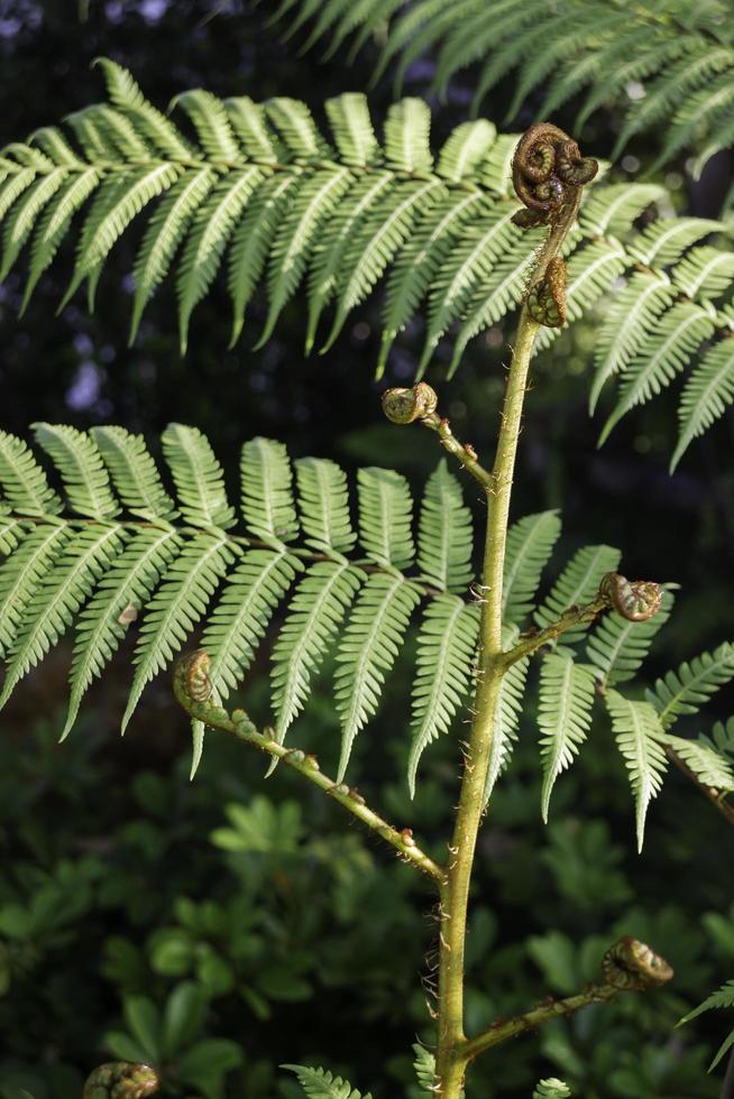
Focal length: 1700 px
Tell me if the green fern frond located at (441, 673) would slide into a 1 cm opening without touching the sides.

no

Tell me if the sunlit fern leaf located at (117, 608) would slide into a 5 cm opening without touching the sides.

yes

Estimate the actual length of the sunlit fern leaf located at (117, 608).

11.1 cm

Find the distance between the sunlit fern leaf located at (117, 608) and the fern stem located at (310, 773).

16.2 cm

